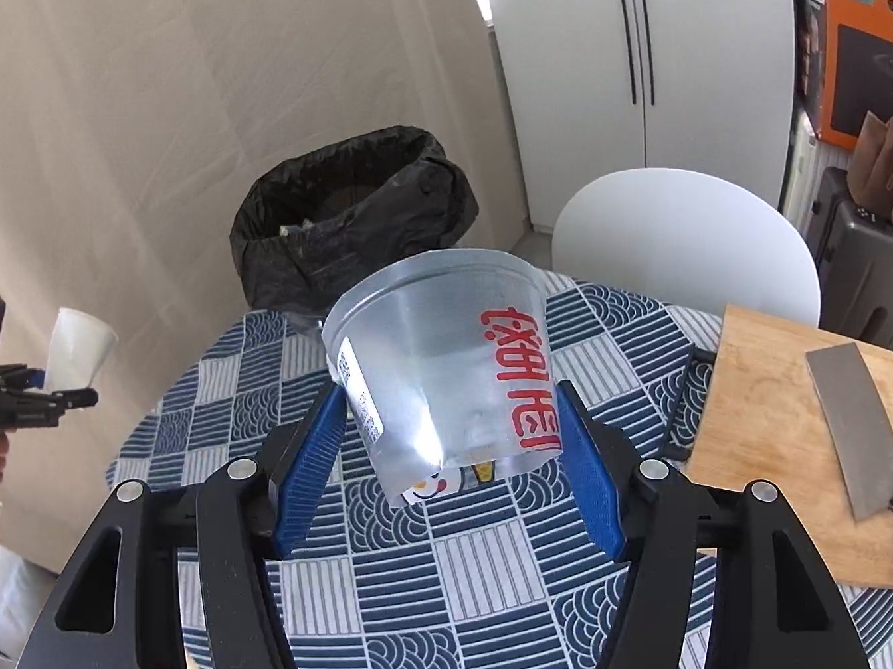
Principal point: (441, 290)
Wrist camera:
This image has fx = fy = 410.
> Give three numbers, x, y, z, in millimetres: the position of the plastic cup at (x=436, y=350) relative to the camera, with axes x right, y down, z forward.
(-1, 16, 100)
